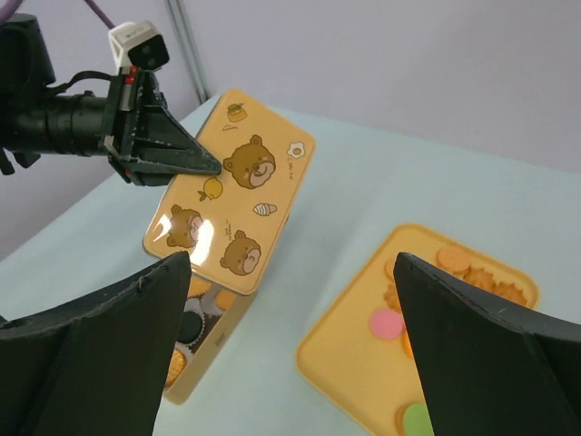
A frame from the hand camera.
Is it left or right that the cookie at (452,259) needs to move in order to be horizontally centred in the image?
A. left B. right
A

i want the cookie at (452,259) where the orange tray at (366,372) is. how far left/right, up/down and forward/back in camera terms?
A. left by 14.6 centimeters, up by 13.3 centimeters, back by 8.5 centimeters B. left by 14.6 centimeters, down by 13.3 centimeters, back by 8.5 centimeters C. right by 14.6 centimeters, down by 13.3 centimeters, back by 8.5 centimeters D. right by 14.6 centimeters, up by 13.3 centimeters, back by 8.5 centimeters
B

